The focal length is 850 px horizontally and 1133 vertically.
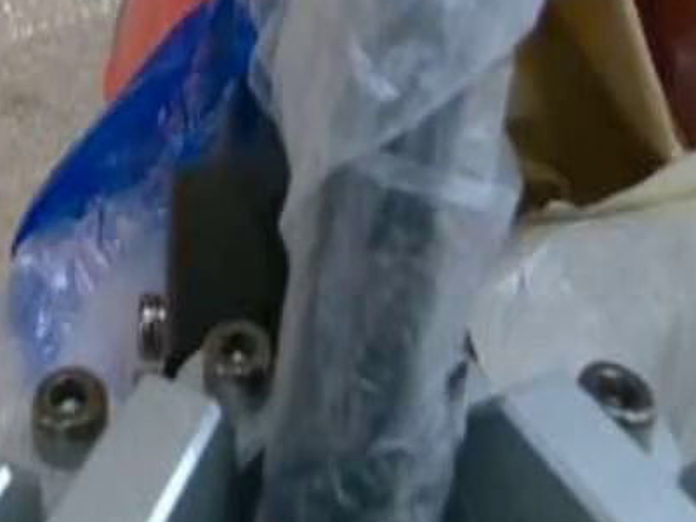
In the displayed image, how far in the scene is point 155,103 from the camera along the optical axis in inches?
5.49

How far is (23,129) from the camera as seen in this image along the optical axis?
39.5cm

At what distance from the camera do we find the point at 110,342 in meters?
0.129

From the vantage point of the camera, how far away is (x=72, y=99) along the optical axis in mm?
405

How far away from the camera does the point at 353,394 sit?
85 millimetres

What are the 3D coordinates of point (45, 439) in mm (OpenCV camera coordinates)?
(-36, 16, 98)

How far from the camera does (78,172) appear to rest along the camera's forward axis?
14.2 cm

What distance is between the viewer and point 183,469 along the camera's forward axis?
8.4cm

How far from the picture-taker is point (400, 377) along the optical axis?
85mm

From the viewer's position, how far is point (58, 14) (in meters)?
0.402
